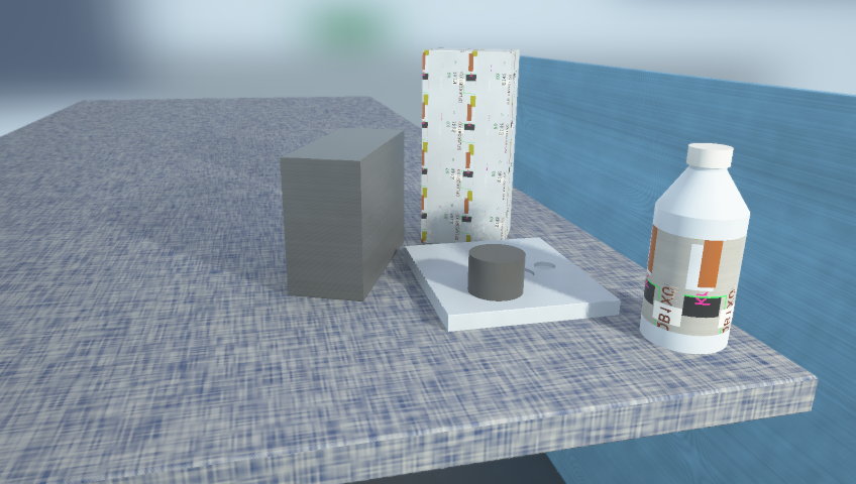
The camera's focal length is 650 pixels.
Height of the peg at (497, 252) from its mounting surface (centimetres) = 3.4
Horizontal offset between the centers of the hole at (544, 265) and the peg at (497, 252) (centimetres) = 8.2
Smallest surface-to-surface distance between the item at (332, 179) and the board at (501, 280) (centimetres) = 1.2
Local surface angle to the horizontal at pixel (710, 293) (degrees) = 90
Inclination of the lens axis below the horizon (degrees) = 18
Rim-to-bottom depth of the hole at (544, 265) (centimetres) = 0.4
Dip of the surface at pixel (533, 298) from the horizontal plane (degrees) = 0
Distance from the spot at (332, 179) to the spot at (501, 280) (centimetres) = 16.3
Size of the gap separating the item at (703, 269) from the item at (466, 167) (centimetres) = 20.3
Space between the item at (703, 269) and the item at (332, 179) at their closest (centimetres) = 23.4
